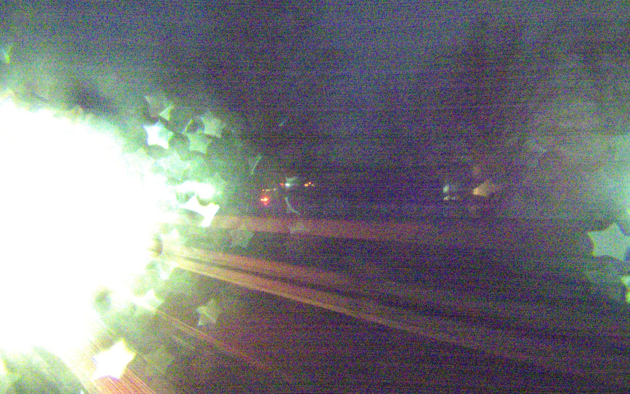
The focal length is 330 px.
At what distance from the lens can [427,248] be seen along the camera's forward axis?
100 inches

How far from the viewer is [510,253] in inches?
85.9

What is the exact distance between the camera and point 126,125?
31053mm

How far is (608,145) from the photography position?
16.8 m

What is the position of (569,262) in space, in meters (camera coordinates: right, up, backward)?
(1.56, -0.39, -1.97)

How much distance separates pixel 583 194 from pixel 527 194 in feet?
8.51

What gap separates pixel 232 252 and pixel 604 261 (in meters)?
13.3

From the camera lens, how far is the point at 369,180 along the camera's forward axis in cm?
2099

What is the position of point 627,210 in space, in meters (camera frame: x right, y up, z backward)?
(15.98, -0.73, -16.50)

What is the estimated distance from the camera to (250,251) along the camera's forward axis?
48.8 feet

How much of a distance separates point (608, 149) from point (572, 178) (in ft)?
9.72

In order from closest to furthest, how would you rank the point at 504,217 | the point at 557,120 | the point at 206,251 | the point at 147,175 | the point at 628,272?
the point at 628,272, the point at 206,251, the point at 557,120, the point at 504,217, the point at 147,175

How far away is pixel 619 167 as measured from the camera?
1659 cm

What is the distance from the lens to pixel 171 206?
56.9 m

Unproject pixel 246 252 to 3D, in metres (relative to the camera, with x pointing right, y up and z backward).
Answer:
(-2.83, -2.45, -14.57)

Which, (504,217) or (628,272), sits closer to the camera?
(628,272)

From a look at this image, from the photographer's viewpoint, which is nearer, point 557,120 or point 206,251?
point 206,251

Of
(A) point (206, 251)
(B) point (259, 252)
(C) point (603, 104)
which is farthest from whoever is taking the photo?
(C) point (603, 104)

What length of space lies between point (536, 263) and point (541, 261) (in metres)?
0.03

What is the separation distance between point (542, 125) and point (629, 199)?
5.62 m

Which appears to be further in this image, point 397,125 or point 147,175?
point 147,175

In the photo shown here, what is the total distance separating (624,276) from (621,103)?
65.6 ft

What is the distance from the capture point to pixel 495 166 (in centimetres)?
2158
